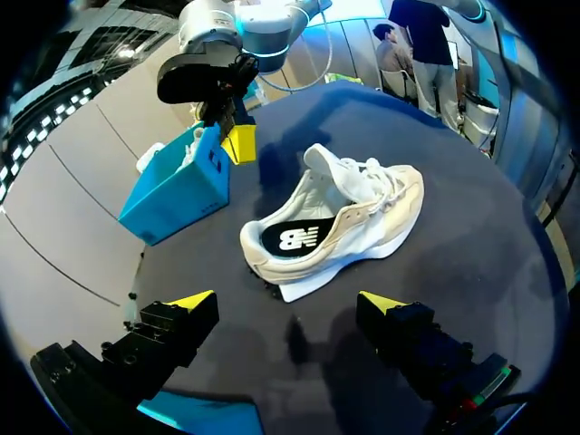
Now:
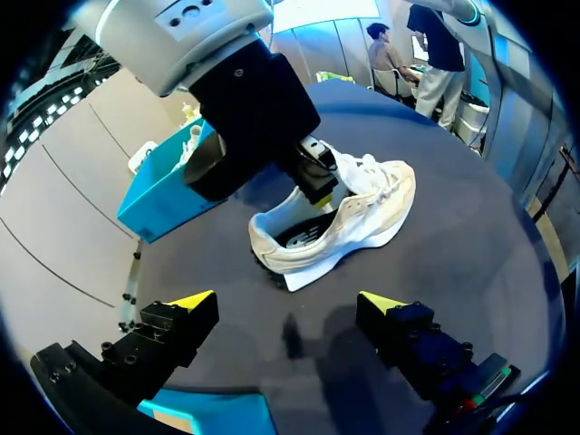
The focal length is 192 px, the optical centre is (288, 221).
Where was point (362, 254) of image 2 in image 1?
[364, 265]
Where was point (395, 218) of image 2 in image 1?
[401, 228]
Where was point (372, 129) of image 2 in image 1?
[378, 131]
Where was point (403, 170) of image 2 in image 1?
[410, 175]
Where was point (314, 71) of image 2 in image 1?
[322, 72]
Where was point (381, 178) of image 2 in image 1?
[386, 185]
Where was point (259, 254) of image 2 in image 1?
[251, 264]
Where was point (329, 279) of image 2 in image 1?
[327, 290]
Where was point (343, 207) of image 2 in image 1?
[340, 218]
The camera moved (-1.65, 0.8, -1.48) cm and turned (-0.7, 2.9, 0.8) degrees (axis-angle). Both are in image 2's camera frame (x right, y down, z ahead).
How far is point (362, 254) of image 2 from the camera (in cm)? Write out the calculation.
Match in image 1: (364, 265)
Lens distortion: too large to triangulate
Depth by eye ~ 27.3 cm
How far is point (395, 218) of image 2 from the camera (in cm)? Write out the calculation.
Match in image 1: (401, 228)
Lens distortion: too large to triangulate
Depth by eye ~ 24.6 cm
